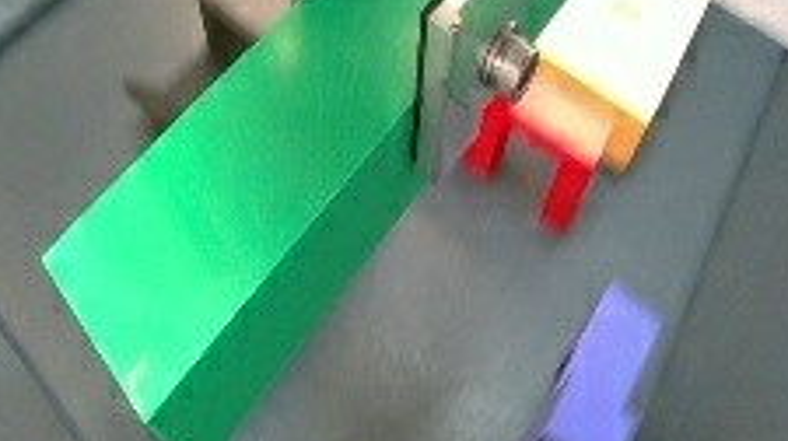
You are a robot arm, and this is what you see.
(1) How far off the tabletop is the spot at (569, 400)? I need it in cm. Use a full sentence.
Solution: Relative to the tabletop, the height of the spot at (569, 400) is 10.0 cm.
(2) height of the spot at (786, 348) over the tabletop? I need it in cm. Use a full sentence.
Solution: The spot at (786, 348) is 8.4 cm above the tabletop.
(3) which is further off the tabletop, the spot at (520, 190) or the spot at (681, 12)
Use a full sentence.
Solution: The one that's higher is the spot at (681, 12).
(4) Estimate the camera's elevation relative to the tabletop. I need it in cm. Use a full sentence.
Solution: The camera is 34.3 cm above the tabletop.
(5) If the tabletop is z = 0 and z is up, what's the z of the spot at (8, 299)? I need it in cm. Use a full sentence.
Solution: The spot at (8, 299) is 0.0 cm above the tabletop.
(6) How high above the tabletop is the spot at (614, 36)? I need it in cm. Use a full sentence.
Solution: Measured up from the tabletop, the spot at (614, 36) is at 5.3 cm.
